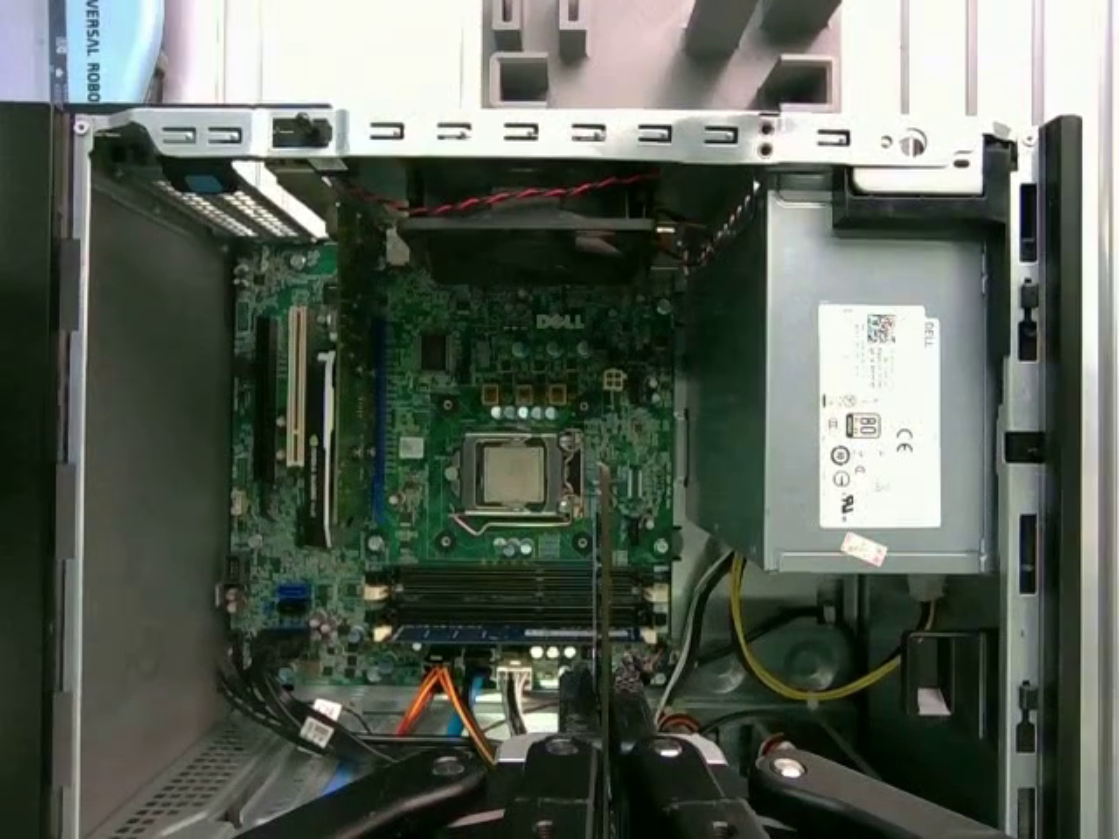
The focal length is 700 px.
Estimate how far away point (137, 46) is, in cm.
36.4
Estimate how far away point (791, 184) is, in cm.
23.9
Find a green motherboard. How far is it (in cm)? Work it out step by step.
Position in the image: (425, 427)
Opposite edges: (233, 451), (672, 463)
Apparent span = √((672 − 233)² + (463 − 451)²) = 439 px
Real span ≈ 24.1 cm
Depth = focal length × real span ÷ apparent span = 700 × 24.1 ÷ 439 = 38.4 cm
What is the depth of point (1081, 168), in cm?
22.7
